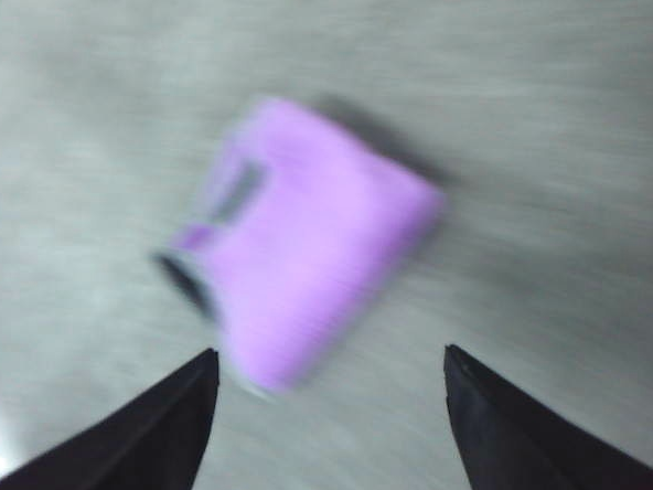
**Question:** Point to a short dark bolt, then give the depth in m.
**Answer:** Not in the image

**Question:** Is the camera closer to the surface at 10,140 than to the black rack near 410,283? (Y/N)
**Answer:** Not in frame

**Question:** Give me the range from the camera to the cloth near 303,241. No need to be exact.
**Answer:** 0.24 meters

